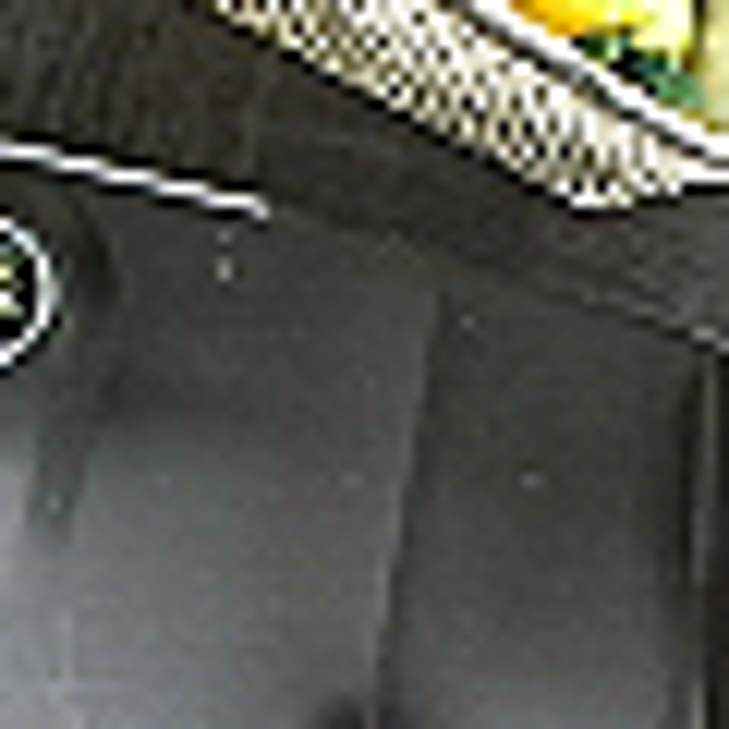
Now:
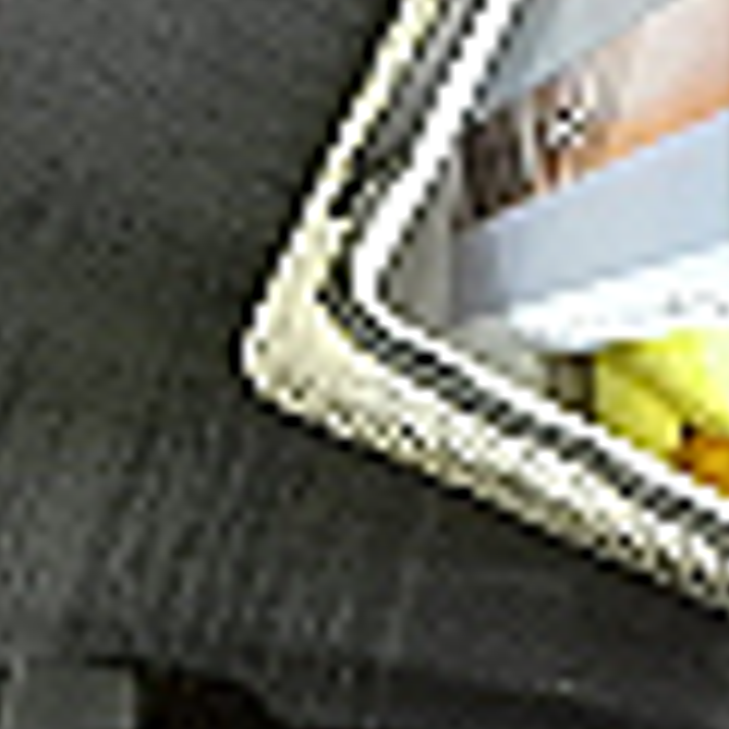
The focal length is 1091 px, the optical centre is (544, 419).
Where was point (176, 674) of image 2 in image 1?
hidden
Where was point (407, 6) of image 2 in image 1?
out of view
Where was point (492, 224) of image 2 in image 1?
out of view
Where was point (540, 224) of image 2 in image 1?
out of view
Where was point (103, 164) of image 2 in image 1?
out of view
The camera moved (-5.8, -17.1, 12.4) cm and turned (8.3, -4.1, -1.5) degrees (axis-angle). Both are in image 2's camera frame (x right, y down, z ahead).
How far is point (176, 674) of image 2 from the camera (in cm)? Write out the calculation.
In image 1: hidden, so can't triangulate
Depth by eye ≈ 53.5 cm
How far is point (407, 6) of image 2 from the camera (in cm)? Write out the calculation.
In image 1: out of view, so can't triangulate
Depth by eye ≈ 58.1 cm
